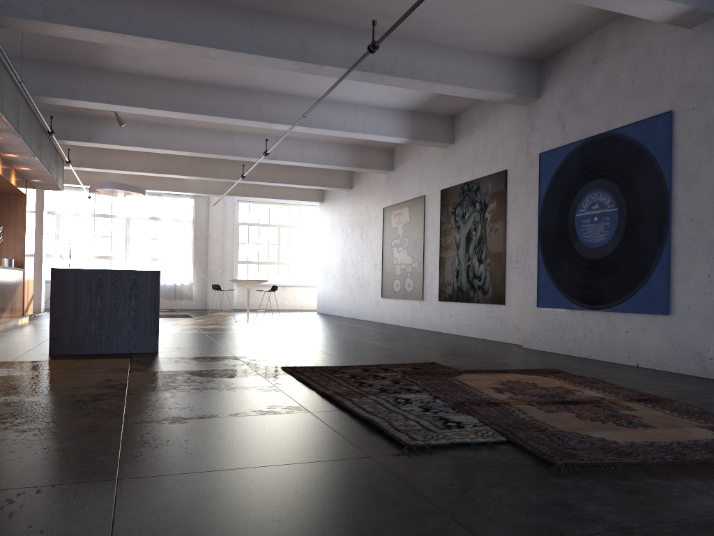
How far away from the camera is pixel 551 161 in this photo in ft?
27.1

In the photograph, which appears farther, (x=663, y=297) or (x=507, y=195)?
(x=507, y=195)

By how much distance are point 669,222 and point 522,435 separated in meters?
4.12

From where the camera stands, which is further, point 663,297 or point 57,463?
point 663,297

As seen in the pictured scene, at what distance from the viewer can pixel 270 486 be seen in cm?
247

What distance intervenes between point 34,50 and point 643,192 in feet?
26.6

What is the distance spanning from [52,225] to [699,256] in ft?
61.5

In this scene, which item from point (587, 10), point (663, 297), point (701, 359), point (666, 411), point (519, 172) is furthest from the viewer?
point (519, 172)

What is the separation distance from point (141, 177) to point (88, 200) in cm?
319

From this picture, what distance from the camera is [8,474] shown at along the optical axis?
101 inches

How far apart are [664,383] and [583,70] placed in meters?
4.16

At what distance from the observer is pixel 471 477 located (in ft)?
8.64

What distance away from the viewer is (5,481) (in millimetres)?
2475

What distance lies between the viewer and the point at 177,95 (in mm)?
9548

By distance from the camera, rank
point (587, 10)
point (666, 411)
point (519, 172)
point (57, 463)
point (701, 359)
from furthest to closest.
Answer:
point (519, 172) → point (587, 10) → point (701, 359) → point (666, 411) → point (57, 463)

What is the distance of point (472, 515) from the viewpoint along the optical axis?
7.20 ft

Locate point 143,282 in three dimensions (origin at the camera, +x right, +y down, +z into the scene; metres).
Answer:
(-2.79, 0.01, 7.20)

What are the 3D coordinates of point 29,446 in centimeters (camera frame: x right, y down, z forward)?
(-172, 80, 301)

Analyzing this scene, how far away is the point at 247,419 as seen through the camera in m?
3.72

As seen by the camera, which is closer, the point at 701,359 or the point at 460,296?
the point at 701,359

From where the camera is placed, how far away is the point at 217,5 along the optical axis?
6.96 meters

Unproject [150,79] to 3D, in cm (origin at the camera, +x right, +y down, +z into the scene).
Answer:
(-354, -307, 941)

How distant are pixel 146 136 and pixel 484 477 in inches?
447
